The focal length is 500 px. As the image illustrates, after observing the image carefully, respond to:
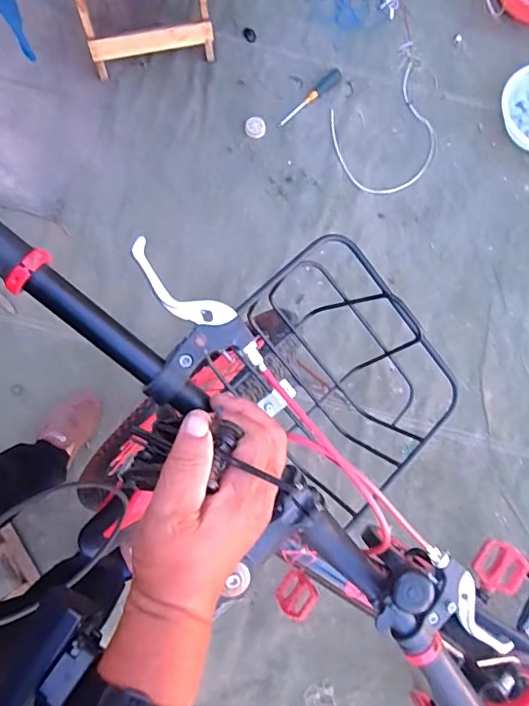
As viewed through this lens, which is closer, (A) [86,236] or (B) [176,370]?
(B) [176,370]

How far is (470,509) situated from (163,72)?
1313 mm

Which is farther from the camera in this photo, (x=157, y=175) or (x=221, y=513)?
(x=157, y=175)

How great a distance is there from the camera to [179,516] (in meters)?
0.281

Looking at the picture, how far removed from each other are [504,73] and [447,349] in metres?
0.715

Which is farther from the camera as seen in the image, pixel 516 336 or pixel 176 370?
pixel 516 336

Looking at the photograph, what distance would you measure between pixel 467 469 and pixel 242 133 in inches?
39.13

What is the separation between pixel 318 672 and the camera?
1.086 m

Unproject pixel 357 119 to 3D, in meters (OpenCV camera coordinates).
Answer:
(0.237, -0.594, 1.279)

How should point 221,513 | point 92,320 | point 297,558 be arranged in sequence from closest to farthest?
point 221,513, point 92,320, point 297,558

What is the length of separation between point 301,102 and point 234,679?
137.1cm

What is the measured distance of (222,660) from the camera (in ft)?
3.615

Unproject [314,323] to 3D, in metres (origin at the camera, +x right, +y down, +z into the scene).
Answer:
(0.121, -0.070, 1.205)

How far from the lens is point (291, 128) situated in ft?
4.188

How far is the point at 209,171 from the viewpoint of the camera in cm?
129.7

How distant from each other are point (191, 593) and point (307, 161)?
1.171 m

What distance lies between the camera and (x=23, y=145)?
1.312 m

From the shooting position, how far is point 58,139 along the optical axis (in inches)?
51.73

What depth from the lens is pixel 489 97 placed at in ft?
4.161

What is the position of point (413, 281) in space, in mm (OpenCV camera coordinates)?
(372, -179, 1260)

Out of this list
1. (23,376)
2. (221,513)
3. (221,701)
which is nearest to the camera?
(221,513)

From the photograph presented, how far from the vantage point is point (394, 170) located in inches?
49.96

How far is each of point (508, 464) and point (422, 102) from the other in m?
0.920
